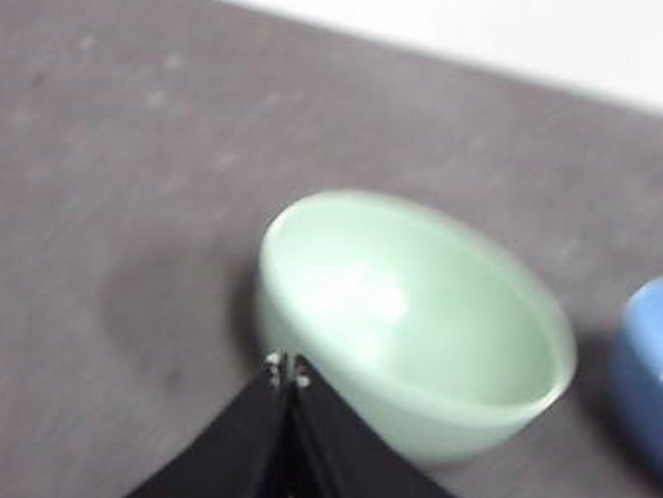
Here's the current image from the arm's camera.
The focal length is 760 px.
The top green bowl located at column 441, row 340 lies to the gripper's right.
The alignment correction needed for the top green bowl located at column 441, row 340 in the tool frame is 3.0 in right and 4.4 in down.
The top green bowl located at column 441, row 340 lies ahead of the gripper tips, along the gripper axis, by 8.5 in.
